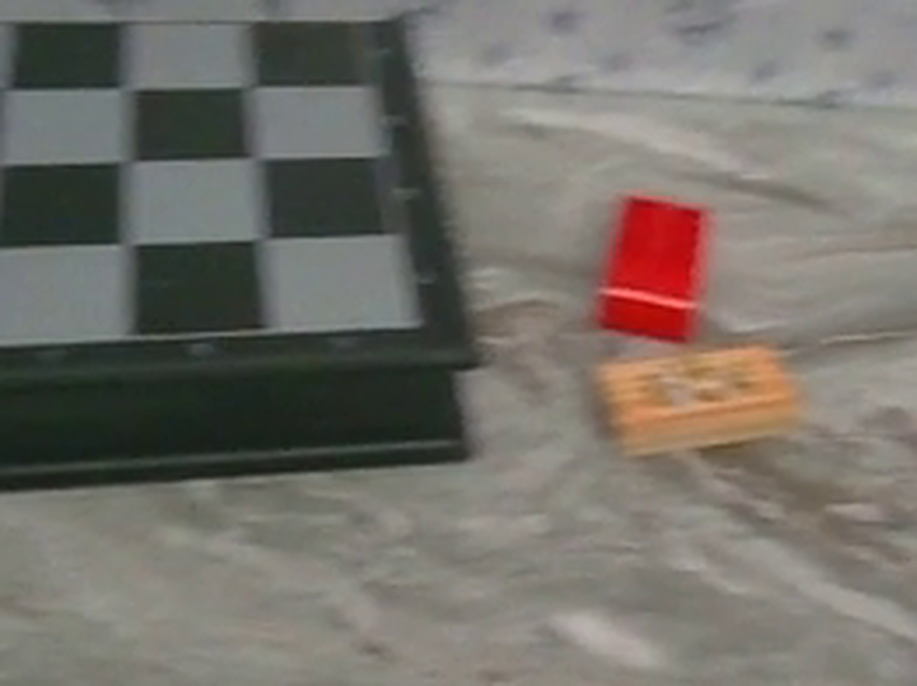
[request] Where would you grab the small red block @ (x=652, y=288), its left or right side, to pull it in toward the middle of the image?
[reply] left
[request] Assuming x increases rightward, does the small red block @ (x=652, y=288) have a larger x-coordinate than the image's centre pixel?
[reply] yes
